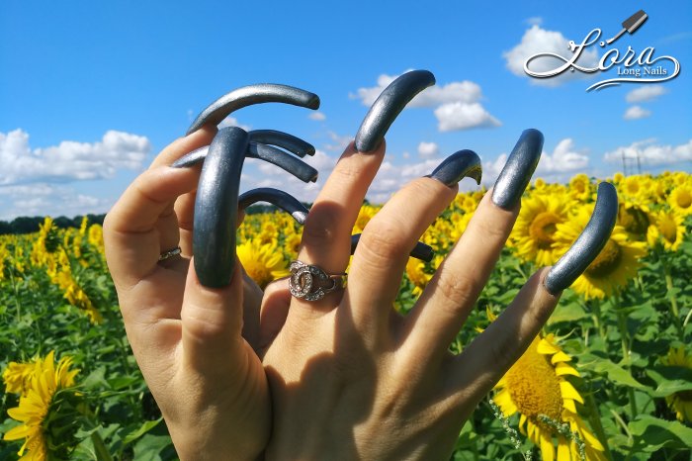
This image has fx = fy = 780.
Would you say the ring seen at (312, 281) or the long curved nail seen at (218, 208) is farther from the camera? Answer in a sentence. For the ring seen at (312, 281) versus the long curved nail seen at (218, 208), the deeper object is the ring.
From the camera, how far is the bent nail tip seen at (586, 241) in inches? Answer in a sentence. The z-distance from the camera to the bent nail tip seen at (586, 241) is 10.7 inches.
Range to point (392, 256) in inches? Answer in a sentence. The camera sees point (392, 256) at a depth of 10.6 inches.
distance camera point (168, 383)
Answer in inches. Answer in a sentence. Point (168, 383) is at a depth of 11.3 inches.
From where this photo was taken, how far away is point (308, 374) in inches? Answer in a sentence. Measured from the camera, point (308, 374) is 11.4 inches away.
